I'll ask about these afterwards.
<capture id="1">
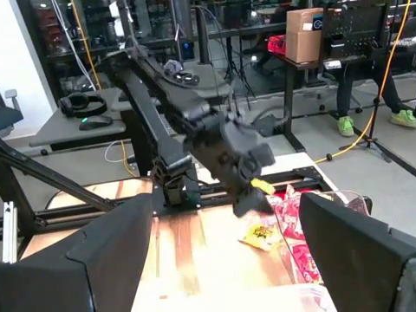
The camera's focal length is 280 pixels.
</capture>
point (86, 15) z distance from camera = 10 ft.
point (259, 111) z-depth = 11 ft.
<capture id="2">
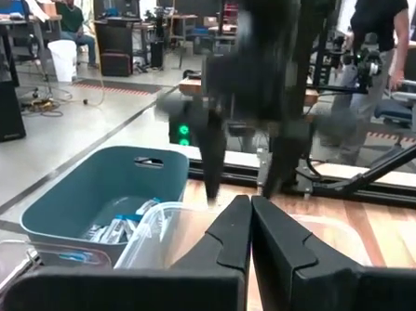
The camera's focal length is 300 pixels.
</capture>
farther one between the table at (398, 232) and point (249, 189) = Point (249, 189).
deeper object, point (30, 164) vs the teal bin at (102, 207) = Point (30, 164).
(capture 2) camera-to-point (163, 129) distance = 11 ft.
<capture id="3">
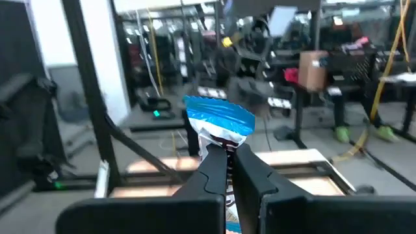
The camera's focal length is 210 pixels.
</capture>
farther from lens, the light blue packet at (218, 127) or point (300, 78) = Point (300, 78).
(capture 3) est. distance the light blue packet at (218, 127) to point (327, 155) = 9 ft.
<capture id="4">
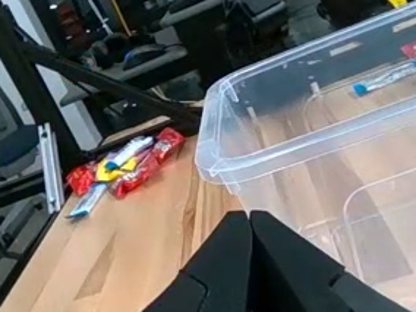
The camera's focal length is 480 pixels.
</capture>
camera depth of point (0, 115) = 11 ft.
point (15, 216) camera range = 11 ft.
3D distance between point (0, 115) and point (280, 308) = 12 ft.
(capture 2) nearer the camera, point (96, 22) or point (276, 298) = Point (276, 298).
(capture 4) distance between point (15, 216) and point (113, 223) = 10 ft.
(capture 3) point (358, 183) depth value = 6 ft.
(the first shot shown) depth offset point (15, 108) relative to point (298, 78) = -3 ft.
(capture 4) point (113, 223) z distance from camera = 2 ft.
